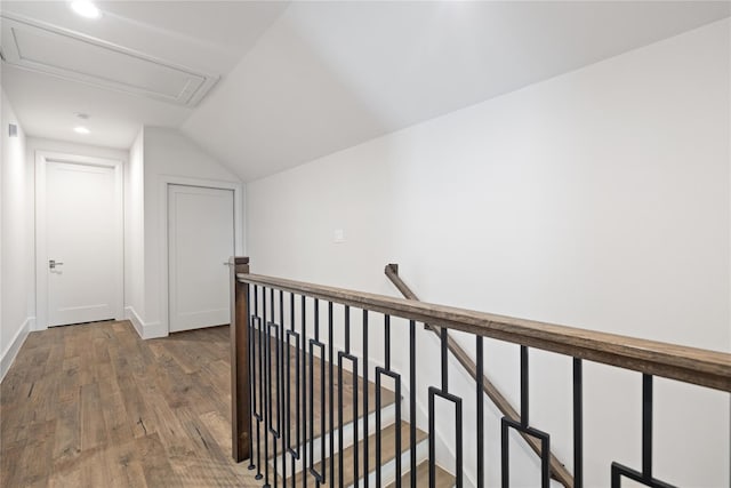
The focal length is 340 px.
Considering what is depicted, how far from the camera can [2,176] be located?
2.86 meters

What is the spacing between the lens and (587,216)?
63.1 inches

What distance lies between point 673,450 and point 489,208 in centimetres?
132

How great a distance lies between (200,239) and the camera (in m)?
4.49

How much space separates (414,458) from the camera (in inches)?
38.2

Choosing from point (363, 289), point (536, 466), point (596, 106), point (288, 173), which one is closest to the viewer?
point (596, 106)

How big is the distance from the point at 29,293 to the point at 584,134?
583 cm

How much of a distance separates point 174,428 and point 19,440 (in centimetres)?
82

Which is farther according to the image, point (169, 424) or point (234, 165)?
point (234, 165)

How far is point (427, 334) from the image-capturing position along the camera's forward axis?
2.41 meters

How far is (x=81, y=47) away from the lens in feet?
7.72

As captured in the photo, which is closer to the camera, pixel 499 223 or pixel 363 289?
pixel 499 223

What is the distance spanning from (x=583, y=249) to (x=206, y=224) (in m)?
4.29

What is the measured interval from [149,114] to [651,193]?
427cm

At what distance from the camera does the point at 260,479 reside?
1.70 meters

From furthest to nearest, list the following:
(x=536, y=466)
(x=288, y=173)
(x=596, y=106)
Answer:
(x=288, y=173) → (x=536, y=466) → (x=596, y=106)

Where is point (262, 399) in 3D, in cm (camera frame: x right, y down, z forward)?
(-55, 82, 182)

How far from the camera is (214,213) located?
4613 mm

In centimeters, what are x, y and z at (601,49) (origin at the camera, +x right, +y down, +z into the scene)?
(103, -84, 149)

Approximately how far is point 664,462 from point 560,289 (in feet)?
2.57

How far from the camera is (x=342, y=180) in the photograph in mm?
3055

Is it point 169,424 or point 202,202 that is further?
point 202,202

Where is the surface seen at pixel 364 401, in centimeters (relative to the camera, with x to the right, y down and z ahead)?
(0, 49, 108)
